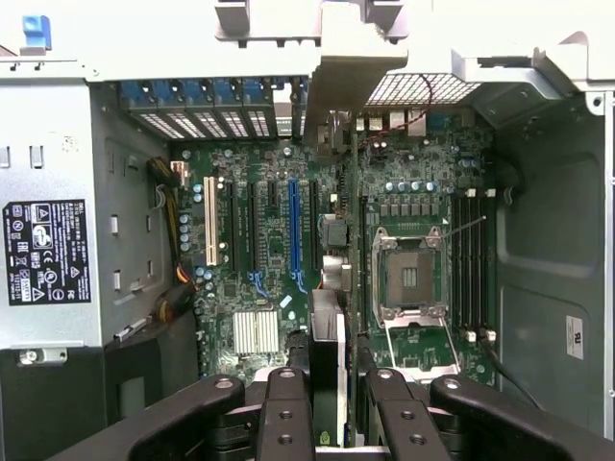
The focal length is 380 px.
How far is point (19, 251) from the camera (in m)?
0.230
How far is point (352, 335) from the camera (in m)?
0.124
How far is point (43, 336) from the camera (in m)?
0.233
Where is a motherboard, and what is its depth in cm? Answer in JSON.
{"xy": [267, 206], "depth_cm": 37.9}
